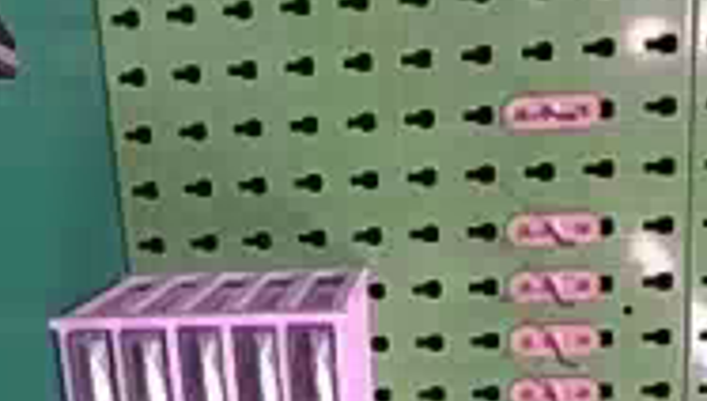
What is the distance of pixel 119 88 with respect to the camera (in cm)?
72.6

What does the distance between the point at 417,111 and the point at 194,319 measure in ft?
0.848

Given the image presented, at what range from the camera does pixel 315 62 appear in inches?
27.66

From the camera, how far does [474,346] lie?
72.4cm

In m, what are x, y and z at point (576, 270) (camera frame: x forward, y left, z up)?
(0.704, -0.194, -0.061)

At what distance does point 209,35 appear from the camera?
0.712 metres

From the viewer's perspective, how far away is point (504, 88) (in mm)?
690

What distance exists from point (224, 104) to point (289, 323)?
226mm

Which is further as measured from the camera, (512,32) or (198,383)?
(512,32)

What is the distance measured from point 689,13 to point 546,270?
239 millimetres

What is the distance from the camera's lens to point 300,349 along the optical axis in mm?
607

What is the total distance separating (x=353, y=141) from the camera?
710mm

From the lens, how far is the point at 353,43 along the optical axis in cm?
69.8

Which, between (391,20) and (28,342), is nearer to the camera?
(28,342)

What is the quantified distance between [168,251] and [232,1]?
227 mm

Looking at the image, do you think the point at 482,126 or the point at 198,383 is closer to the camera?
the point at 198,383

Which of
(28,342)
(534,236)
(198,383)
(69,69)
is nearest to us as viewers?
(28,342)

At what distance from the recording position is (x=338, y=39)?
27.54 inches

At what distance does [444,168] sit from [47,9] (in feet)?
1.111

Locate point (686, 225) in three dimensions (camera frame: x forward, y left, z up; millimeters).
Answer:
(688, -282, -21)

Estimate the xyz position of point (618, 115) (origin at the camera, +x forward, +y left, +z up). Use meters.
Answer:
(0.682, -0.220, 0.070)

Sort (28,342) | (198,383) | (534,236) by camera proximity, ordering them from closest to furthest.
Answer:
(28,342) < (198,383) < (534,236)

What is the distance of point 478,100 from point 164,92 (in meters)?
0.271
